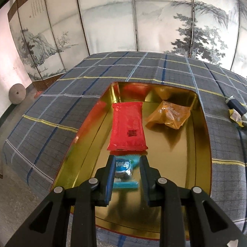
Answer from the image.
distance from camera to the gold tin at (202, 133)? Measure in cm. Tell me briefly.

Around 14.5 centimetres.

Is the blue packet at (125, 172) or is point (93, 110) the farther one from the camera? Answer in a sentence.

I'd go with point (93, 110).

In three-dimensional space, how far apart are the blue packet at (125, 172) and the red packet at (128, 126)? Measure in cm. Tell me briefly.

Roughly 8.4 centimetres.

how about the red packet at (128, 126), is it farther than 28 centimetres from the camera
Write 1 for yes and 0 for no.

0

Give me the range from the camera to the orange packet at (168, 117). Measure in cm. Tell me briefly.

Around 18.1 centimetres.

